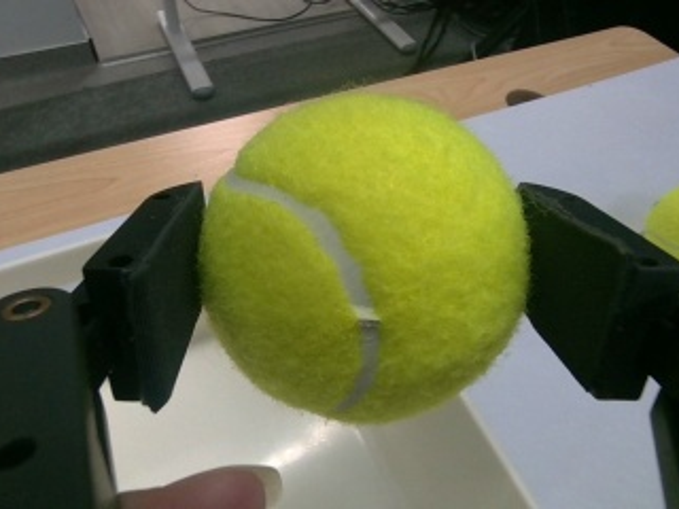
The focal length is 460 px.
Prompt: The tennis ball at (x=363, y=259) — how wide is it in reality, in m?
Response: 0.054 metres

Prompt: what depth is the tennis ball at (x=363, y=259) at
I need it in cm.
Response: 6.2 centimetres

